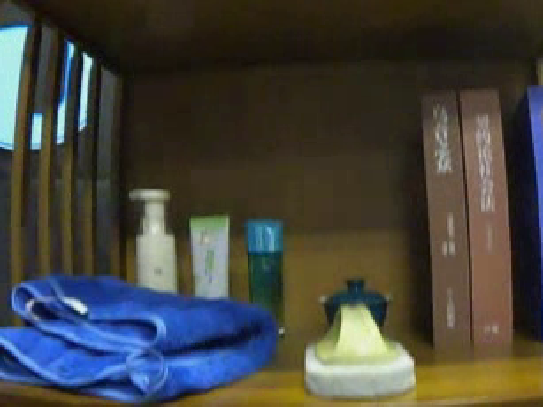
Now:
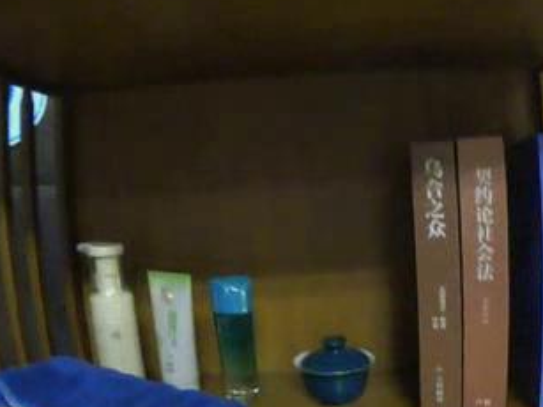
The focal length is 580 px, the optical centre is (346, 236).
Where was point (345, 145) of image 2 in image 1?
[367, 121]
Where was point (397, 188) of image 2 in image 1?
[410, 148]
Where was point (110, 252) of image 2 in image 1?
[157, 196]
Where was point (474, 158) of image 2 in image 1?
[475, 107]
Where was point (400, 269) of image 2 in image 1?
[414, 222]
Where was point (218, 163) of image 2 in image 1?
[256, 134]
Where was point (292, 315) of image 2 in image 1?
[318, 267]
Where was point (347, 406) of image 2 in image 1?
hidden
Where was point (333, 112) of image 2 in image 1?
[357, 92]
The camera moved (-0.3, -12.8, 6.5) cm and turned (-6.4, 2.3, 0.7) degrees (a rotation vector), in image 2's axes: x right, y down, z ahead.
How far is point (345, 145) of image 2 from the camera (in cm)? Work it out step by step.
Same point in image 1: (367, 121)
Lens distortion: too large to triangulate
Estimated depth ≈ 60.8 cm
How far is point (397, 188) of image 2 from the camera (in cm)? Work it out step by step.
Same point in image 1: (410, 148)
Lens distortion: too large to triangulate
Estimated depth ≈ 61.4 cm
